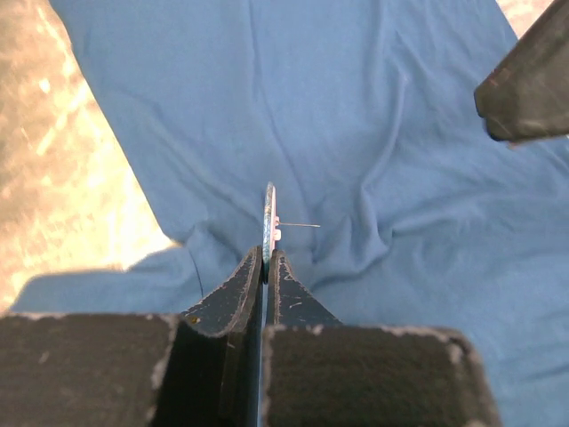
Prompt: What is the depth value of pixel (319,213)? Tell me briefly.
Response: About 0.303 m.

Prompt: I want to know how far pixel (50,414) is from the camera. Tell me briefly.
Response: Looks like 0.029 m.

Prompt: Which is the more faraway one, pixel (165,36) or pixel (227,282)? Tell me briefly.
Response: Pixel (165,36), by depth.

